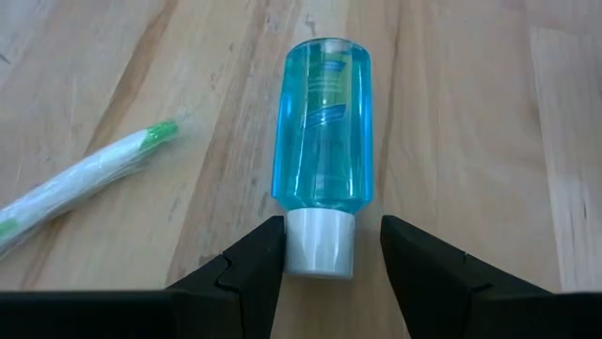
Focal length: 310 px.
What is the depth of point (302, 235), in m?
0.095
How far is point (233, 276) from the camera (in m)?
0.064
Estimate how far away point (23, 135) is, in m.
0.124
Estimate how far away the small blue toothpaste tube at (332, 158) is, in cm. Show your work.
Physical span ≈ 3.4 cm
Edges: (275, 158), (372, 158)
Apparent span = 372 − 275 = 97 px
Distance from the camera = focal length × physical span / apparent span = 310 × 3.4 / 97 = 10.9 cm
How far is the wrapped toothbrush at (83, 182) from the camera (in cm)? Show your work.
Physical span ≈ 1.3 cm
Edges: (72, 164), (91, 194)
Apparent span = √((91 − 72)² + (194 − 164)²) = 36 px
Distance from the camera = focal length × physical span / apparent span = 310 × 1.3 / 36 = 11.2 cm
